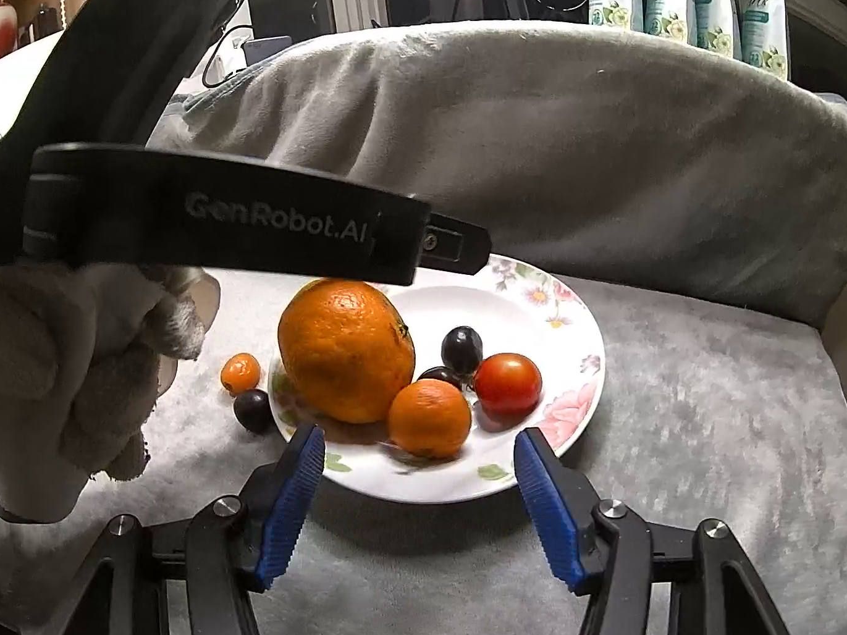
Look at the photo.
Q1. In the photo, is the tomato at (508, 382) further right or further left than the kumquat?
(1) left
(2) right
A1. (2)

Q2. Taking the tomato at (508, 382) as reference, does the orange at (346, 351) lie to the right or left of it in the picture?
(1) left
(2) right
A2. (1)

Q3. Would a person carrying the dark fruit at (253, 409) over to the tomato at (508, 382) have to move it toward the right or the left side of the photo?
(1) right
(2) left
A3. (1)

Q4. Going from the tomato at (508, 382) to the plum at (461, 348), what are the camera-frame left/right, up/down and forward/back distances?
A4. Left by 1.9cm, then up by 1.5cm, then forward by 2.9cm.

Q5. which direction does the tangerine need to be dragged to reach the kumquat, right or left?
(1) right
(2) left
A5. (2)

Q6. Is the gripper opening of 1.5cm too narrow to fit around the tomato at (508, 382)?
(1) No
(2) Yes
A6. (2)

